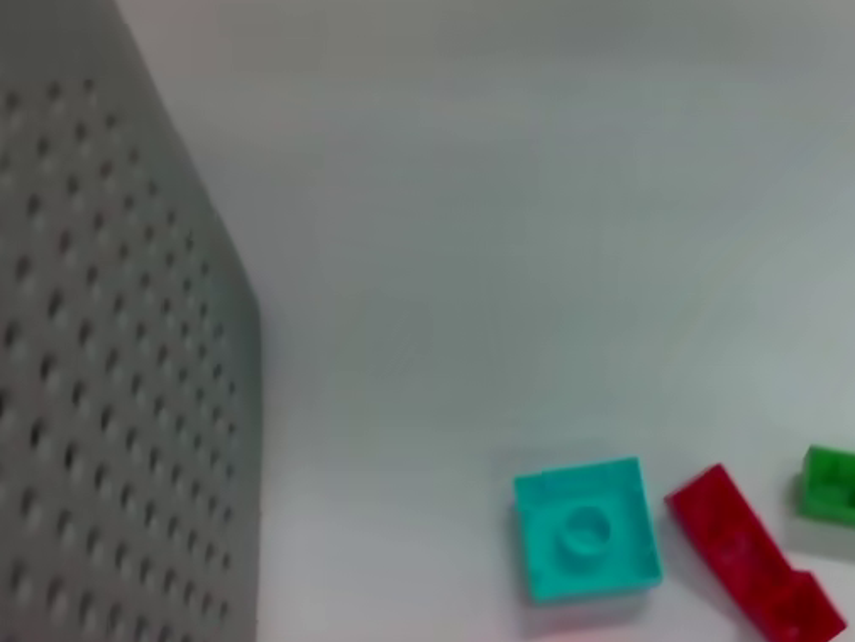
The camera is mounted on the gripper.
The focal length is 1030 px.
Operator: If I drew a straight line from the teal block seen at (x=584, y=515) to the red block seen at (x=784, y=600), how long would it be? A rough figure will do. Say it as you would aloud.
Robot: Two inches.
